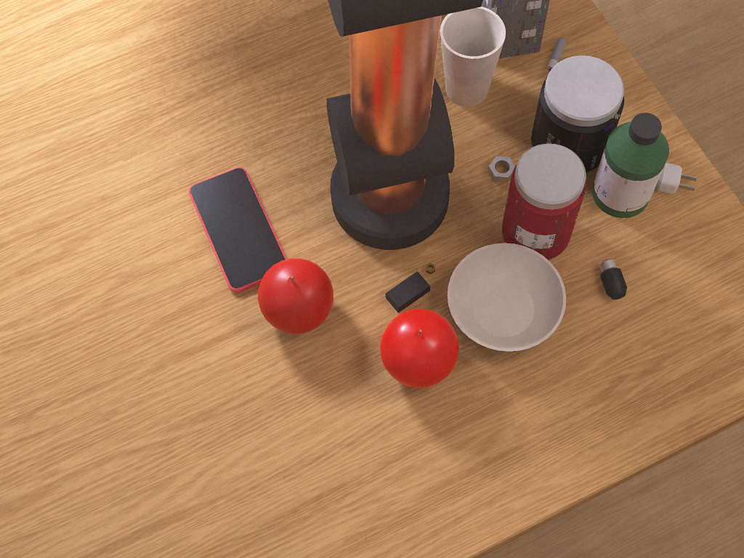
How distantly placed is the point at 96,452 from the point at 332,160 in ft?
1.334

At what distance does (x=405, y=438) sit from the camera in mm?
1096

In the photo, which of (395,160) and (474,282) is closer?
(395,160)

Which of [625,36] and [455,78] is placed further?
[625,36]

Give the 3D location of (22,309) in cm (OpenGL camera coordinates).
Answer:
(-37.0, -3.3, -116.3)

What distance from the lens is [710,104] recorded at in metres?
2.259

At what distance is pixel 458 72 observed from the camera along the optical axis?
1193mm

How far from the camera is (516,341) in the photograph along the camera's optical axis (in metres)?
1.126

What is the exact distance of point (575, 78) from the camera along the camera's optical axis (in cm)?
114.1

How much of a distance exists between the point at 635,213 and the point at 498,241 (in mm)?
153

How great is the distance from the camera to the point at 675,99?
2.266 meters

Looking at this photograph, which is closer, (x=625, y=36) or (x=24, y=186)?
(x=24, y=186)

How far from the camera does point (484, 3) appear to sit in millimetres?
1227

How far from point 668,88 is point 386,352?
1.420m

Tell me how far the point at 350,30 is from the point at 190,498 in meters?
0.505

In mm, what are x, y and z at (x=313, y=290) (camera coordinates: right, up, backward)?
(-58, -11, -1093)

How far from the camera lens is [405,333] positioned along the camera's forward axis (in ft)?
3.502
